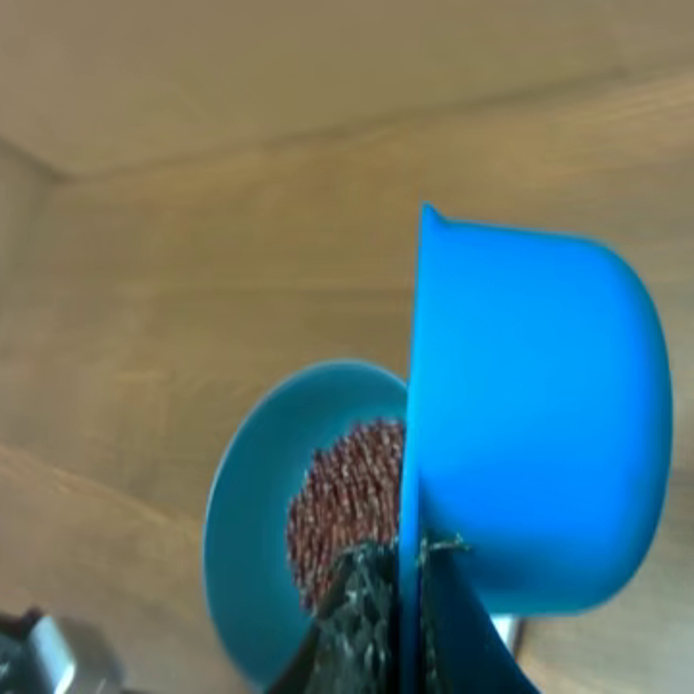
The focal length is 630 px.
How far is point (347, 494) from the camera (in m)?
0.369
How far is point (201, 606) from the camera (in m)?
0.479
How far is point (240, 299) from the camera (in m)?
0.589
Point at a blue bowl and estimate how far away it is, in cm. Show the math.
Location: (338, 394)
Edges: (221, 638), (348, 361)
Size in the image = √((348 - 221)² + (638 - 361)²) = 305 px
Actual size ≈ 16.1 cm
Depth = focal length · actual size / size in the image = 630 · 16.1 / 305 = 33.3 cm
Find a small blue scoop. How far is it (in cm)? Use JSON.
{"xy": [540, 373], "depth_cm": 9.9}
